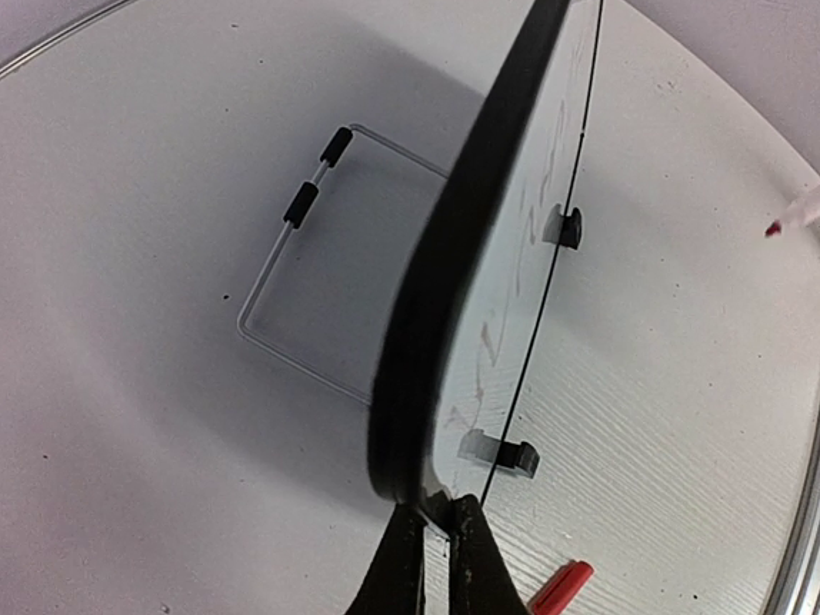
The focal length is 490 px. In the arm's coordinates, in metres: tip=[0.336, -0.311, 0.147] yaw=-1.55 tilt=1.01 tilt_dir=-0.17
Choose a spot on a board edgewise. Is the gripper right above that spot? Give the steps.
Board edgewise: at (476, 238)
Going straight down, the gripper lands at: (358, 516)
Offset right in the picture: about -0.015 m, after correcting for the viewing angle (in raw pixels, the point is right of the landing spot)
Offset up in the picture: about 0.024 m
Picture right, in the arm's axes = (cos(yaw), sin(yaw)) = (cos(-1.55), sin(-1.55)) = (0.021, -1.000)
Picture up, in the arm's axes = (-sin(yaw), cos(yaw)) = (1.000, 0.021)
Move = offset right * picture right + offset up * picture up = -0.015 * (0.021, -1.000) + 0.024 * (1.000, 0.021) = (0.024, 0.016) m
Target = tip + move = (0.336, -0.311) + (0.024, 0.016) = (0.360, -0.295) m
Distance to move = sqrt(0.024^2 + 0.016^2) = 0.029 m
Lined up (within 0.02 m)? 0.029 >= 0.02, so no
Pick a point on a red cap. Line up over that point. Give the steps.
Red cap: at (562, 588)
Going straight down, the gripper lands at: (358, 516)
Offset right in the picture: about 0.108 m
Offset up in the picture: about -0.043 m
Picture right, in the arm's axes = (cos(yaw), sin(yaw)) = (cos(-1.55), sin(-1.55)) = (0.021, -1.000)
Picture up, in the arm's axes = (-sin(yaw), cos(yaw)) = (1.000, 0.021)
Move = offset right * picture right + offset up * picture up = 0.108 * (0.021, -1.000) + (-0.043) * (1.000, 0.021) = (-0.041, -0.109) m
Target = tip + move = (0.336, -0.311) + (-0.041, -0.109) = (0.295, -0.420) m
Distance to move = sqrt((-0.041)^2 + (-0.109)^2) = 0.116 m
Lined up to begin with (within 0.02 m)? 0.116 >= 0.02, so no
